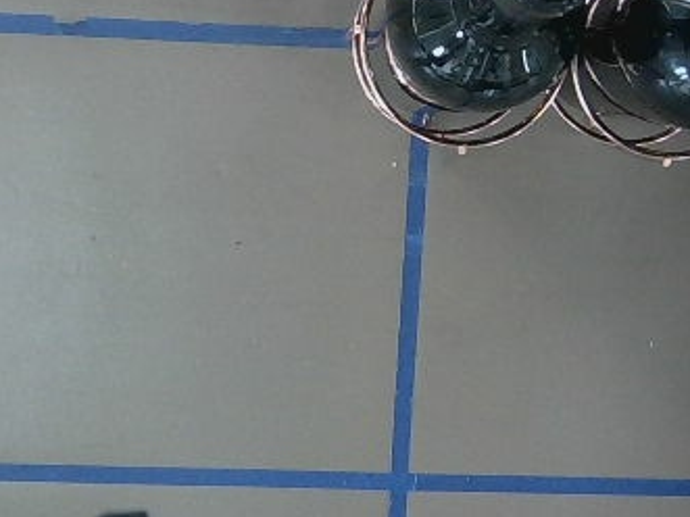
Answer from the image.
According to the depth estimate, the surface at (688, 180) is 50.8 cm from the camera.
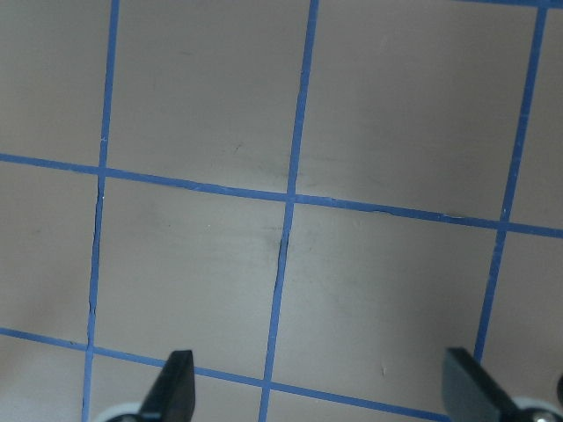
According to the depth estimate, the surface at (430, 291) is 47.1 cm from the camera.
